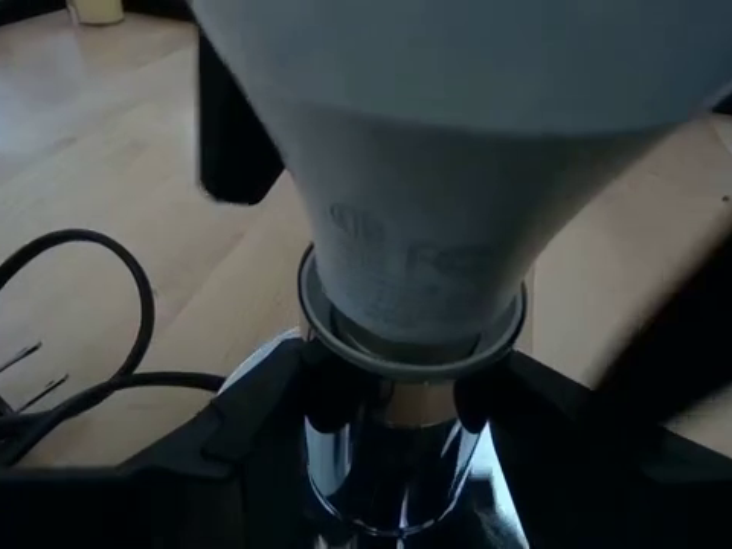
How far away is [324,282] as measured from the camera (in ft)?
0.270

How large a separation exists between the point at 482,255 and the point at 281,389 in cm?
4.0

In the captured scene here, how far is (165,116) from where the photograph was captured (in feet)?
1.049

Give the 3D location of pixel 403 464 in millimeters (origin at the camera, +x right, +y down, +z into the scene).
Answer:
(7, 38, 98)

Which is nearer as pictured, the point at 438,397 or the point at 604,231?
the point at 438,397

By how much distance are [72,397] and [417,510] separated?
0.367 feet

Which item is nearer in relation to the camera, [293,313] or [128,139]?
[293,313]

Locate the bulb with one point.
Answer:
[468, 168]

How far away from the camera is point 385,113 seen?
0.044 m

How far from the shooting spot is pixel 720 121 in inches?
15.31

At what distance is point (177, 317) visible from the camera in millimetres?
186

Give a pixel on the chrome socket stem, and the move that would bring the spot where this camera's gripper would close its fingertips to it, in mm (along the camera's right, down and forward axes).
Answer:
[385, 458], offset (-3, 16, -13)

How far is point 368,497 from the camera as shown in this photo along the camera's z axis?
0.106 meters

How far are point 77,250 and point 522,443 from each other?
0.201m

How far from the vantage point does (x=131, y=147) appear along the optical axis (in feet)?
0.936

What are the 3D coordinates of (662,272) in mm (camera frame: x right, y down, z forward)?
(139, -1, 234)

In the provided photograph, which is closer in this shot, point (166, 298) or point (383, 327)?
point (383, 327)

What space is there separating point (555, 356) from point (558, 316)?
0.076 ft

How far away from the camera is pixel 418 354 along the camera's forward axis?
0.080 meters
